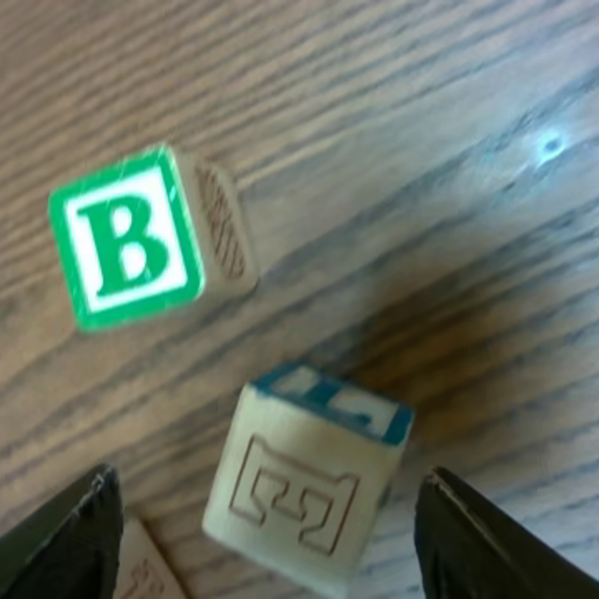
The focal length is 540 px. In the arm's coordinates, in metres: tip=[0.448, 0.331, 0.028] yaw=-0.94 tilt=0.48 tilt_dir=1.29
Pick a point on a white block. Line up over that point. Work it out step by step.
White block: at (316, 438)
Going straight down, the gripper lands at: (268, 491)
Gap right in the image ~ 0.009 m
Gap up in the image ~ 0.011 m
Image right, in the arm's axes = (cos(yaw), sin(yaw)) = (cos(-0.94), sin(-0.94)) = (0.590, -0.808)
Image up, in the arm's axes = (-sin(yaw), cos(yaw)) = (0.808, 0.590)
Move = gap right * image right + gap up * image up = 0.009 * (0.590, -0.808) + 0.011 * (0.808, 0.590) = (0.014, -0.001) m
Target = tip + move = (0.448, 0.331) + (0.014, -0.001) = (0.462, 0.330) m
Length of the move = sqrt(0.014**2 + (-0.001)**2) = 0.014 m
Already lined up (within 0.02 m)? 0.014 < 0.02, so yes
